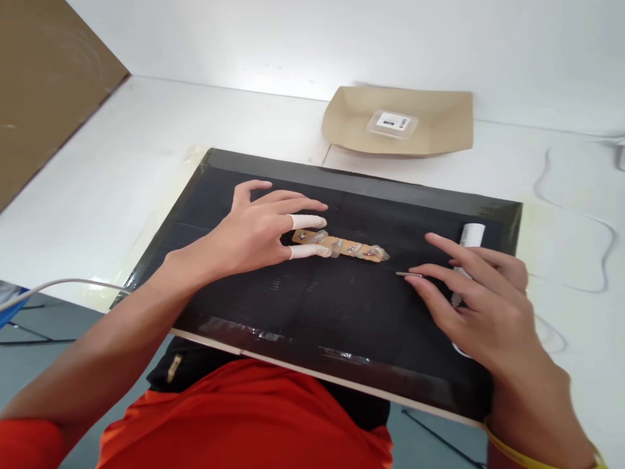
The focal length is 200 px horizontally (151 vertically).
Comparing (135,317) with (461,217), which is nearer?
(135,317)

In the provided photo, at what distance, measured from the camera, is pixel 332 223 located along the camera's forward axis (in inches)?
10.84

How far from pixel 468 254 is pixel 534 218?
7.07 inches

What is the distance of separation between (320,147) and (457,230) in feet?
0.799

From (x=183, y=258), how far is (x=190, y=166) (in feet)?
0.730

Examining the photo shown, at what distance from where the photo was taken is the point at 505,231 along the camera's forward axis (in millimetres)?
282

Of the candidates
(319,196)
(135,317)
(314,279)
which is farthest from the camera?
(319,196)

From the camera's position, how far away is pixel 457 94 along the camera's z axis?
0.288 m

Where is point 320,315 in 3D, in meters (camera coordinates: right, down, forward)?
(0.008, 0.126, 0.242)

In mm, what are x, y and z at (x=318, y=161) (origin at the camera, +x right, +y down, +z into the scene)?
(8, -145, 303)

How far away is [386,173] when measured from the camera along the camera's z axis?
0.299 meters

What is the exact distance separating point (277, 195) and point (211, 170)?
0.165 m

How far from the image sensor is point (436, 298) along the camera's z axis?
0.671 feet

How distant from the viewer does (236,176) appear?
11.35 inches

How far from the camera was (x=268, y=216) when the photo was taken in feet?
0.547

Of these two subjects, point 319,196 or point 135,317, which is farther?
point 319,196

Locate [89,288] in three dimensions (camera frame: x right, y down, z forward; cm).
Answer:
(-30.2, 9.7, 24.4)

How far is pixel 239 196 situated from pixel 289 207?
5.5 centimetres

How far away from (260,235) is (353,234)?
14.3cm

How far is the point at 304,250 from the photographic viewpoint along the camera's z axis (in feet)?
0.692

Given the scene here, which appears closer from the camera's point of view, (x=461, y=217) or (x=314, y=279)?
(x=314, y=279)

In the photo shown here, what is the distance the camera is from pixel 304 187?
28.3cm

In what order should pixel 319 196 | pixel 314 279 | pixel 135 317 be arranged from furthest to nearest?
pixel 319 196
pixel 314 279
pixel 135 317
